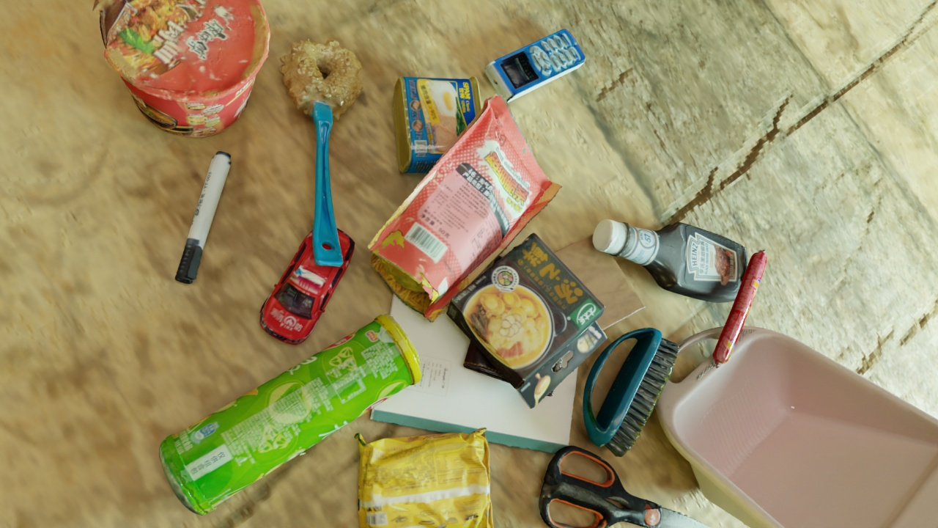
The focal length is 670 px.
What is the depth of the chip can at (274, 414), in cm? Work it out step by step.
Opposite edges: (171, 484), (408, 338)
True span across the view ≈ 24.0 cm
Span in pixels = sqrt((408 - 171)^2 + (484 - 338)^2) = 278 px
Depth = focal length * true span / span in pixels = 670 * 24.0 / 278 = 57.8 cm
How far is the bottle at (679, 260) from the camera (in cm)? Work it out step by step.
Opposite edges: (593, 231), (742, 277)
True span across the view ≈ 17.5 cm
Span in pixels = sqrt((742 - 593)^2 + (277 - 231)^2) = 156 px
Depth = focal length * true span / span in pixels = 670 * 17.5 / 156 = 75.2 cm
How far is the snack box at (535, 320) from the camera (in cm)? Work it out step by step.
Opposite edges: (483, 271), (575, 369)
True span across the view ≈ 13.0 cm
Span in pixels = sqrt((575 - 483)^2 + (369 - 271)^2) = 134 px
Depth = focal length * true span / span in pixels = 670 * 13.0 / 134 = 65.0 cm
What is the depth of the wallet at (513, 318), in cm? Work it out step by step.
Opposite edges: (476, 290), (543, 356)
True span across the view ≈ 9.6 cm
Span in pixels = sqrt((543 - 476)^2 + (356 - 290)^2) = 94 px
Depth = focal length * true span / span in pixels = 670 * 9.6 / 94 = 68.4 cm
